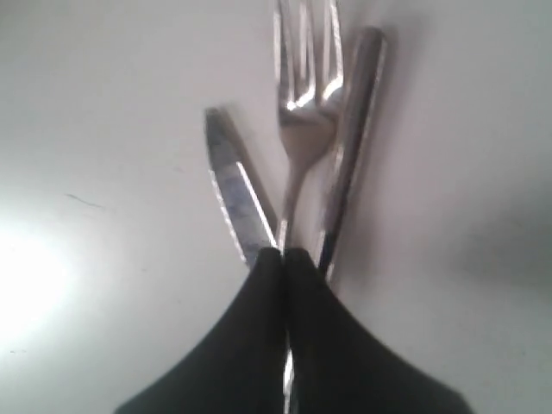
Relative to the camera, the surface at 379,313 sits at a depth of 5.4 inches.
The camera is separated from the surface at 257,68 by 6.2 inches.
The estimated depth of the surface at 355,341 from the camera is 3.1 inches.
The real-world distance between the surface at 379,313 and the surface at 355,341 is approximately 2.4 inches.
distance from the surface at 257,68 to the surface at 124,204 is roughly 3.4 inches
From where the picture was taken, the surface at 534,29 is about 4.6 inches away.
